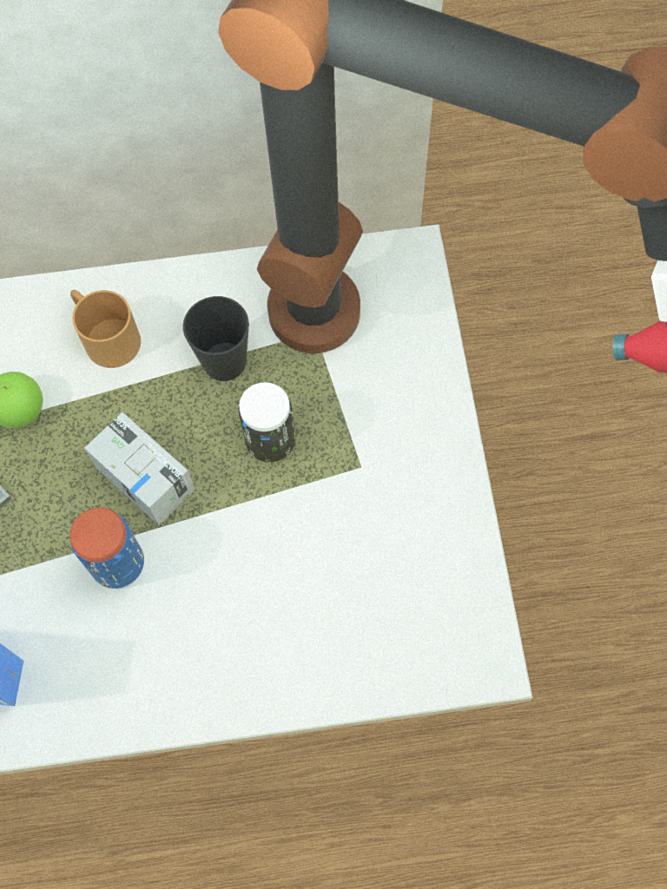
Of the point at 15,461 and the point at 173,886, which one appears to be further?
the point at 173,886

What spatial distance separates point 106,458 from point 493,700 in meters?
0.589

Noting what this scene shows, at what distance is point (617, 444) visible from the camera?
2.501m

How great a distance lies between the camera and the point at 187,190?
180.6 cm

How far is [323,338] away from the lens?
63.03 inches

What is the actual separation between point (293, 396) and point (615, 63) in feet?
5.714

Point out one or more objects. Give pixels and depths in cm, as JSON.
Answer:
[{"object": "box", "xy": [140, 468], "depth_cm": 148.9}]

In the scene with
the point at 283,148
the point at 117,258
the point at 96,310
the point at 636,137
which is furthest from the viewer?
the point at 117,258

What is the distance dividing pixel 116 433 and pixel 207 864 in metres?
1.069

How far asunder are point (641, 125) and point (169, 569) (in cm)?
81.9

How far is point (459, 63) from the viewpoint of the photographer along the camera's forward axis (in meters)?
1.076

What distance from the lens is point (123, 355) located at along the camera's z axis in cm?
160.6

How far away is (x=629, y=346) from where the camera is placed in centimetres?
131.5

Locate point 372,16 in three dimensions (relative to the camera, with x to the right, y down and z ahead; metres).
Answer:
(0.036, -0.399, 1.063)

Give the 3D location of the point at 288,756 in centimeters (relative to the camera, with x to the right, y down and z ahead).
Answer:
(-8.9, 62.0, 226.4)

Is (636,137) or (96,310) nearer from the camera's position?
(636,137)

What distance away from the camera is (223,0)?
4.736ft

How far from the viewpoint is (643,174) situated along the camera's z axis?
1.119 metres
